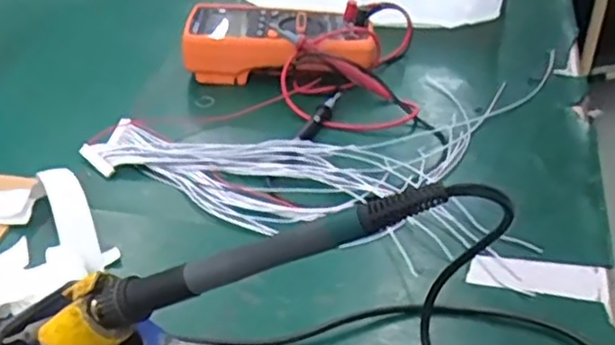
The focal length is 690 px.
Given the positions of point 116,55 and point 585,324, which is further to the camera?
point 116,55

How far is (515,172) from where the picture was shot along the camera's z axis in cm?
54.9

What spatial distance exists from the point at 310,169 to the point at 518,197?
155 millimetres

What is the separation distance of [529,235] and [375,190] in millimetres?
112

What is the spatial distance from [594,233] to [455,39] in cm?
29.1

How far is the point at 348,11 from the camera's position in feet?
2.245

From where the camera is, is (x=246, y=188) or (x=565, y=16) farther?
(x=565, y=16)

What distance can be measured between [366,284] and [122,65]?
0.370 m

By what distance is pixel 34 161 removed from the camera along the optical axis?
0.602 metres

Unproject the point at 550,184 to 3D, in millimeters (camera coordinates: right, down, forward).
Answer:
(179, 10, 536)

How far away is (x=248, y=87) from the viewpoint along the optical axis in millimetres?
663

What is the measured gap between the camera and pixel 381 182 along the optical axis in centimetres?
53.6

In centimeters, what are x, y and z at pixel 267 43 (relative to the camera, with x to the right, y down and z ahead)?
(-3.7, -11.8, 64.4)

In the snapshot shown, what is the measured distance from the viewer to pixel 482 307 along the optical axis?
1.437 ft

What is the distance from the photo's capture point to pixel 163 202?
52.7 cm

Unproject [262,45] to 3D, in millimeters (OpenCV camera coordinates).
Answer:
(-42, -117, 646)

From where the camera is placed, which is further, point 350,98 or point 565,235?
point 350,98

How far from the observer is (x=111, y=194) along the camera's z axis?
533 millimetres

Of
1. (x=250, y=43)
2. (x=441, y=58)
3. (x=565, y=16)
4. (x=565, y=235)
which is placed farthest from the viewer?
(x=565, y=16)

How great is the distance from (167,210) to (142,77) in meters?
0.211

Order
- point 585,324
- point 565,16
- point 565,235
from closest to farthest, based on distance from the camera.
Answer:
point 585,324 < point 565,235 < point 565,16

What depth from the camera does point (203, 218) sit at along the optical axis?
51.4cm

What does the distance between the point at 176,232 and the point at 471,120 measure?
0.904 feet
